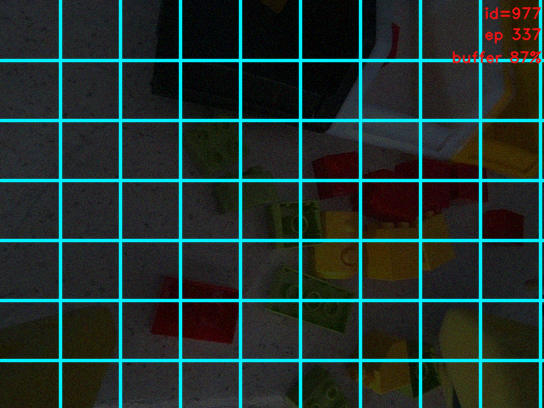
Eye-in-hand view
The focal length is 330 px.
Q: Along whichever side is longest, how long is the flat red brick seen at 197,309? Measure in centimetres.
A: about 4.8 cm
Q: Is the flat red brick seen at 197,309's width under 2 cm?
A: no
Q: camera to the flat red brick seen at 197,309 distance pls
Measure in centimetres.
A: about 19.3 cm
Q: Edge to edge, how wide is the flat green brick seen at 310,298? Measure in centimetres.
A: about 3.2 cm
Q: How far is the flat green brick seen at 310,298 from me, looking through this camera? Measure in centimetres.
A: about 23.8 cm
